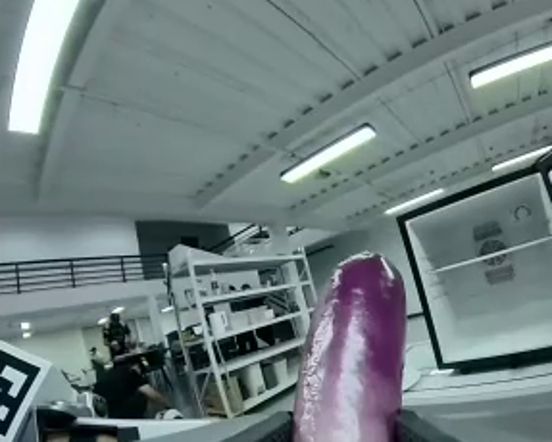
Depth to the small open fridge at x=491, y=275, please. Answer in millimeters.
Looks like 726 mm.
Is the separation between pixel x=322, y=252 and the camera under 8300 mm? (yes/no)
Yes
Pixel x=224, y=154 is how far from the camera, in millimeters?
Maybe 3316 mm.
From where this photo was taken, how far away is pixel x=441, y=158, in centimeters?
411.8 cm or so.
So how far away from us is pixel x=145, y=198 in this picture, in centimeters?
Depth: 371.0 cm.
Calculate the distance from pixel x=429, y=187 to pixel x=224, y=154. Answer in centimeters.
My estimate is 364.3 cm.
